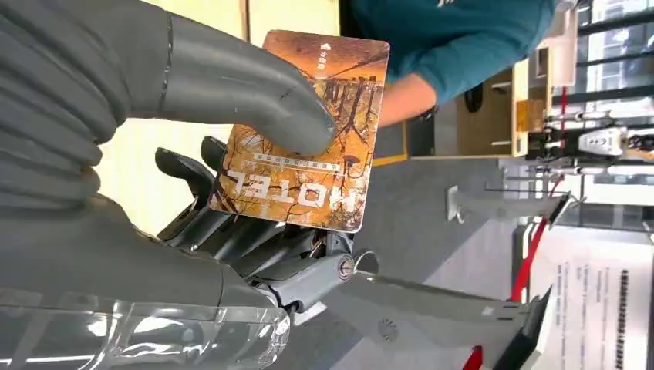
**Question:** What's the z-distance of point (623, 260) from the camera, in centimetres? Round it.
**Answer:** 612 cm

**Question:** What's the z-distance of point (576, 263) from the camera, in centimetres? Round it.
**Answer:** 655 cm

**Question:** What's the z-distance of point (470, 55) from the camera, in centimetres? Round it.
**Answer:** 68 cm

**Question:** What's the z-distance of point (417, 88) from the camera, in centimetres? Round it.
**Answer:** 67 cm

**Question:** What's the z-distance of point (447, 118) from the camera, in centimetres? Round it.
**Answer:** 293 cm

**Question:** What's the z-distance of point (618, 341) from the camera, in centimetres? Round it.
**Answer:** 619 cm

